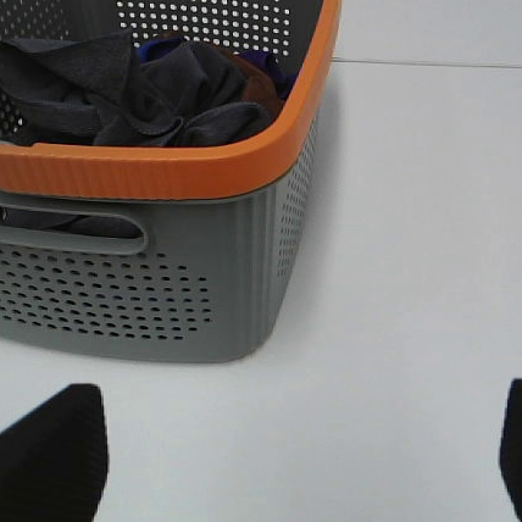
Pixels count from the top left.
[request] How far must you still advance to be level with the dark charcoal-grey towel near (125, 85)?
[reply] 0.348 m
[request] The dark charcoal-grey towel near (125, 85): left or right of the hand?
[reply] left
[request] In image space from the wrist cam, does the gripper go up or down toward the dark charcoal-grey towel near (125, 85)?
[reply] up
